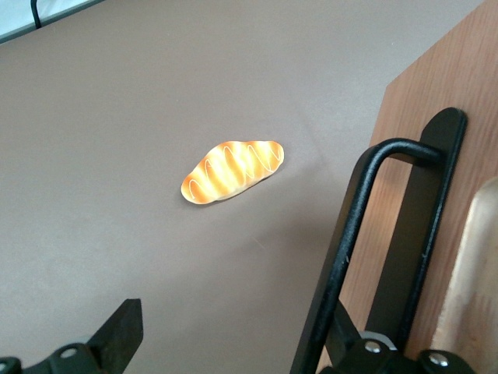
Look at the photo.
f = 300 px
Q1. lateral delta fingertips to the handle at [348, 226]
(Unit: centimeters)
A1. Right 5.1 cm.

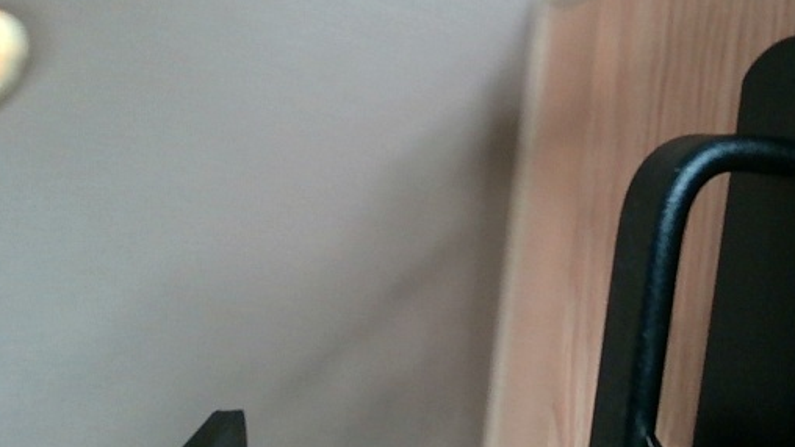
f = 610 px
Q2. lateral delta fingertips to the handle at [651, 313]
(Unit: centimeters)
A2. Right 4.6 cm.

